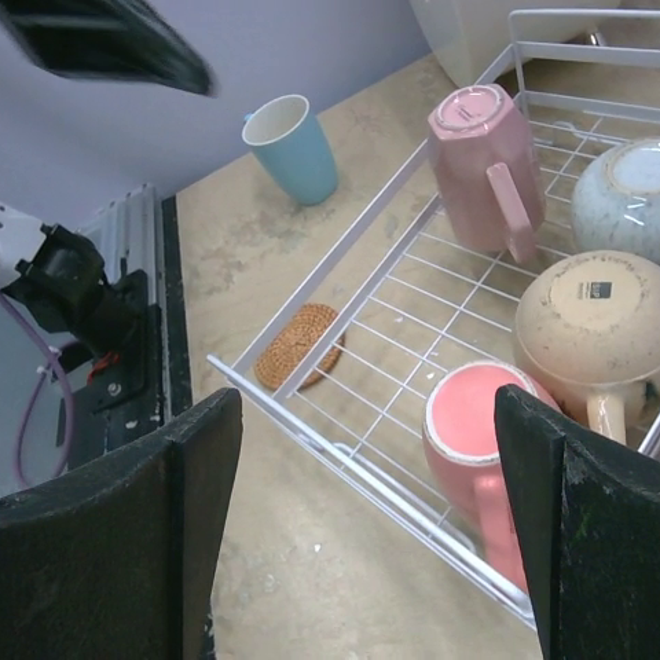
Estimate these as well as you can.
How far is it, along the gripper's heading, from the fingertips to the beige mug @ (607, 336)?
9.2 centimetres
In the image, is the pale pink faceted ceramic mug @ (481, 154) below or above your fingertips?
Above
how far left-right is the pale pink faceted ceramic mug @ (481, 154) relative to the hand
Right by 8.0 centimetres
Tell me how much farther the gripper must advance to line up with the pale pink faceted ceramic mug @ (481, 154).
25.8 centimetres
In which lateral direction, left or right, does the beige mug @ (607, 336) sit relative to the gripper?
Right
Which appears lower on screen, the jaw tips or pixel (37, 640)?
Pixel (37, 640)
